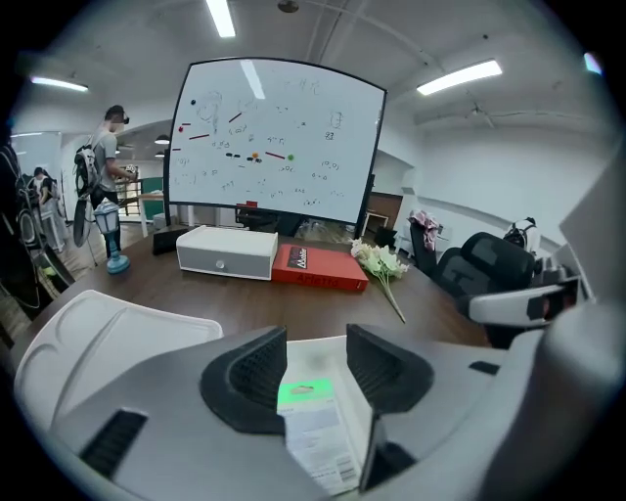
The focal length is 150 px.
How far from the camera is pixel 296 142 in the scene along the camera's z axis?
0.66 metres

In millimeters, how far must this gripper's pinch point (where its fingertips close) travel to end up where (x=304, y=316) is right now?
183

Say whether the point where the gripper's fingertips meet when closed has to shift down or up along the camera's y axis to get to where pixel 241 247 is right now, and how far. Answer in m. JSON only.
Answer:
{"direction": "up", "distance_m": 0.065}

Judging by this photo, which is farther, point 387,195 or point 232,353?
point 387,195

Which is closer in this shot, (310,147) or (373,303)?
(373,303)

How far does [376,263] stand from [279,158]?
2.274 ft

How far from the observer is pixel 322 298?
0.33 m

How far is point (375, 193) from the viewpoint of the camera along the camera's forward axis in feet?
12.55

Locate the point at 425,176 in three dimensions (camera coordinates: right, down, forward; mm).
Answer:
(2430, -1669, 2593)

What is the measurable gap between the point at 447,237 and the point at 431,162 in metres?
1.67

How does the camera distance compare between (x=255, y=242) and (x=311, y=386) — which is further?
(x=255, y=242)

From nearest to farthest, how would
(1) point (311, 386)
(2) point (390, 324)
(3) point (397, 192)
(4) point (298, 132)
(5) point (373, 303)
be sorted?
(1) point (311, 386) → (2) point (390, 324) → (5) point (373, 303) → (4) point (298, 132) → (3) point (397, 192)

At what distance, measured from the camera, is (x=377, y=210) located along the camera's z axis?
3.92 metres

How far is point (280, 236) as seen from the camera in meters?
0.66

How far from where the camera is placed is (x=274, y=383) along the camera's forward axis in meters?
0.09

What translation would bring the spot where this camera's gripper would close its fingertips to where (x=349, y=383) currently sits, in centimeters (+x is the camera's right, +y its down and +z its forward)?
(3.8, 12.4, 4.8)

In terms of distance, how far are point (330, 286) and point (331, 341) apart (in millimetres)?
209

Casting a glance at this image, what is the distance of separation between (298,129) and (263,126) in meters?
0.18

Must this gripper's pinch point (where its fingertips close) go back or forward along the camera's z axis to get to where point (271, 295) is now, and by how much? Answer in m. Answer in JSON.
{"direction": "forward", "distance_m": 0.202}

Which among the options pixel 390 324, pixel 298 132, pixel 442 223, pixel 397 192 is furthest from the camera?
pixel 397 192

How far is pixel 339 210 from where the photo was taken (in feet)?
2.78

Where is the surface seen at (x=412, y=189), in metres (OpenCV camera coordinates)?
(2.215, -1.445, 2.880)

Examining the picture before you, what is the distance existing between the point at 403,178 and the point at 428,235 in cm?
279.5

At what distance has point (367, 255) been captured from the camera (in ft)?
1.61

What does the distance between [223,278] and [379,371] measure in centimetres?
36.5

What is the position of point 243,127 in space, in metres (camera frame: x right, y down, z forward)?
(-0.376, -0.644, 0.581)

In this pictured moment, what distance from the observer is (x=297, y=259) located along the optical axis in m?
0.41
